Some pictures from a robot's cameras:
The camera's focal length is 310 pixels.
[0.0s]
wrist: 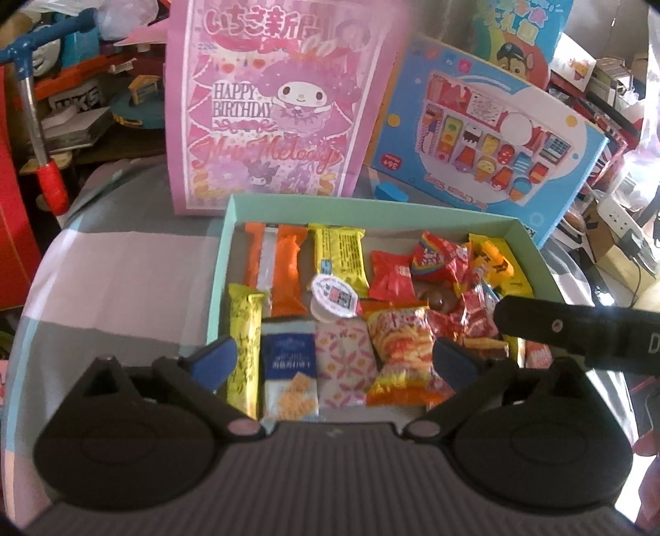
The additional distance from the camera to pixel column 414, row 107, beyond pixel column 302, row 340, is 138 mm.
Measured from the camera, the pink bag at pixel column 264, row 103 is 266 mm away.
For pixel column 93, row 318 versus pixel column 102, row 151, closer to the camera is pixel column 93, row 318.
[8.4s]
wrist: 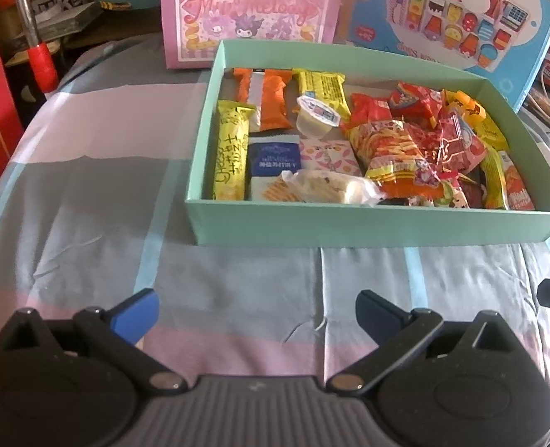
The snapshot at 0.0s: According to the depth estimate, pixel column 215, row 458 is 49 mm from the camera.
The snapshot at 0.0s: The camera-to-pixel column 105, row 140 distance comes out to 413 mm.
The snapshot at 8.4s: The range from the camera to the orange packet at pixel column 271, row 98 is 300 mm.
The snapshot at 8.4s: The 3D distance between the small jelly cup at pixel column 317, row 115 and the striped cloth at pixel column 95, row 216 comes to 221 mm.
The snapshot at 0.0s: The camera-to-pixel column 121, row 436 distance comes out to 47 mm.
